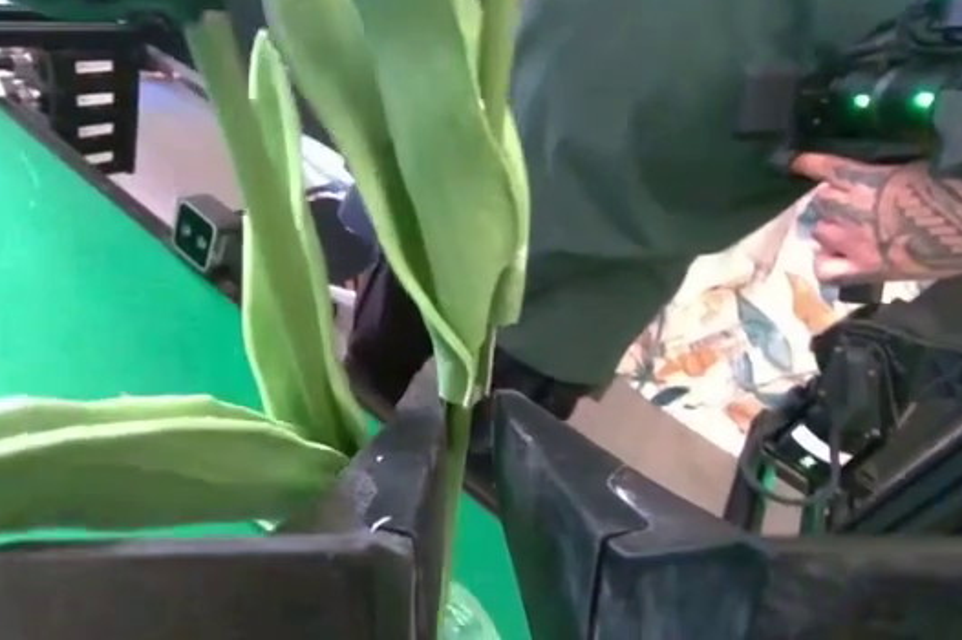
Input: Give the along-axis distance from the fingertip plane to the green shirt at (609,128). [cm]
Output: 40.4
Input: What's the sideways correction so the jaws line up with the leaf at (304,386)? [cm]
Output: 2.7 left
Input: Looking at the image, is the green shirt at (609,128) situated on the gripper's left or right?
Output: right
